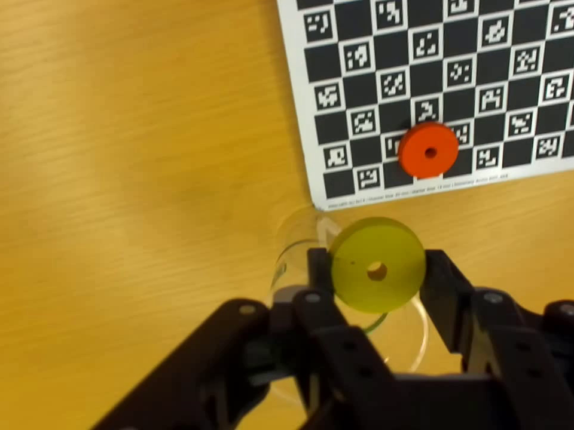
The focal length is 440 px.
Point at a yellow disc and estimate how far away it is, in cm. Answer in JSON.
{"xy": [380, 242], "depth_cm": 16.1}
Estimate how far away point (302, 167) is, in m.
0.29
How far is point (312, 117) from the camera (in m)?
0.27
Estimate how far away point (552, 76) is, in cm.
26.7
